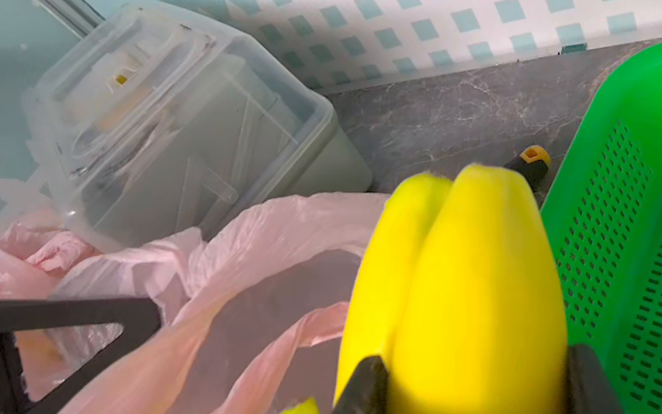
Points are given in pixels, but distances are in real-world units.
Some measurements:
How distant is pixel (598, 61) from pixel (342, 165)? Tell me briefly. Estimated: 29.2 cm.
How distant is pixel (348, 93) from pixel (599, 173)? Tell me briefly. About 44.8 cm.
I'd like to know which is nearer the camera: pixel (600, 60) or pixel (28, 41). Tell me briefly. Pixel (600, 60) is in front.
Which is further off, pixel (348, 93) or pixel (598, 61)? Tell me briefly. My answer is pixel (348, 93).
